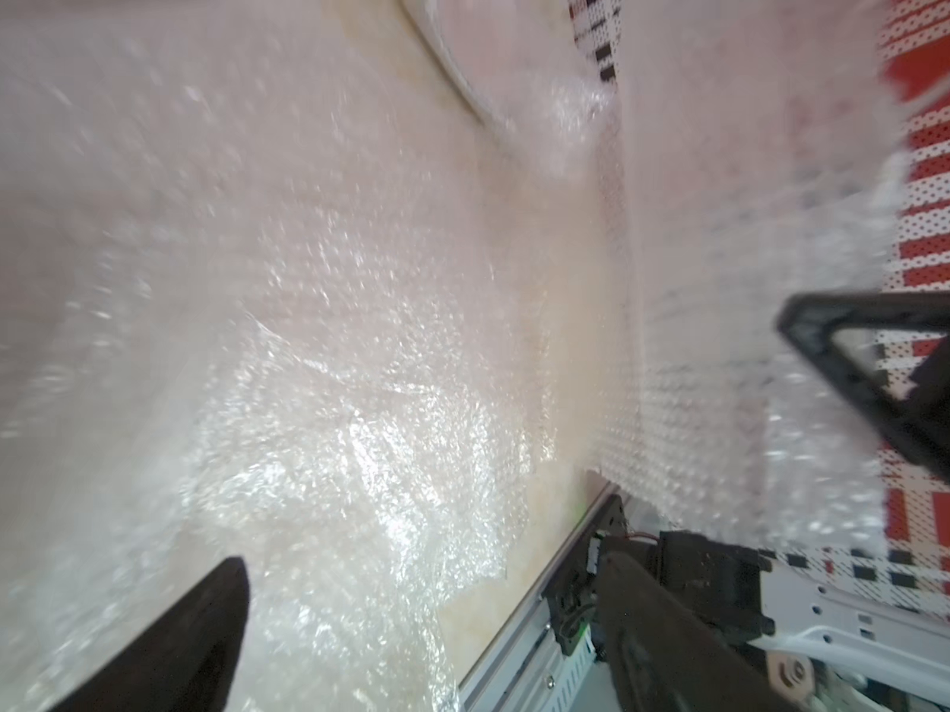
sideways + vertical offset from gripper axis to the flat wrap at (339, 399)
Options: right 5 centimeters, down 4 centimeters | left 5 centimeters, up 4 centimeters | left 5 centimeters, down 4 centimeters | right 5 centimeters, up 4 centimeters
left 5 centimeters, down 4 centimeters

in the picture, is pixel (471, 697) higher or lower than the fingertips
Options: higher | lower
lower

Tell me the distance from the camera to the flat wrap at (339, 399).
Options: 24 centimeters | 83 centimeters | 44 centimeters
24 centimeters

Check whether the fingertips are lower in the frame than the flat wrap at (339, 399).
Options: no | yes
yes

